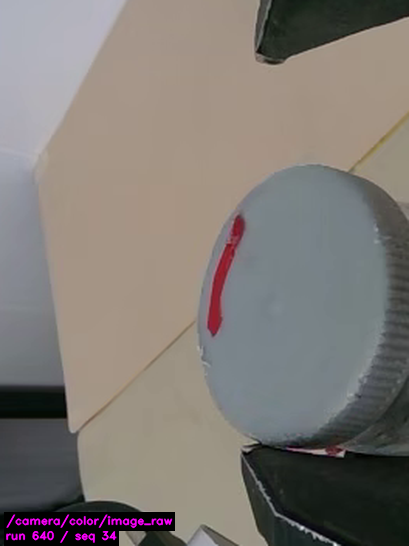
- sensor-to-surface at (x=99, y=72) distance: 735 mm.
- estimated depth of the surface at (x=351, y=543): 63 mm.
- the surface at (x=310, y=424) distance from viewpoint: 80 mm.
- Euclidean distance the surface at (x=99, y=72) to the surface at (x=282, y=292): 704 mm.
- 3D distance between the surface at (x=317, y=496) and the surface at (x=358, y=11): 68 mm.
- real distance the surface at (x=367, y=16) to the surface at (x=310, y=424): 60 mm.
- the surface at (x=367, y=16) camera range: 90 mm.
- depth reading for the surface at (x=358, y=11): 89 mm.
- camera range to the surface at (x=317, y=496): 73 mm.
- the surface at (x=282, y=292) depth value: 88 mm.
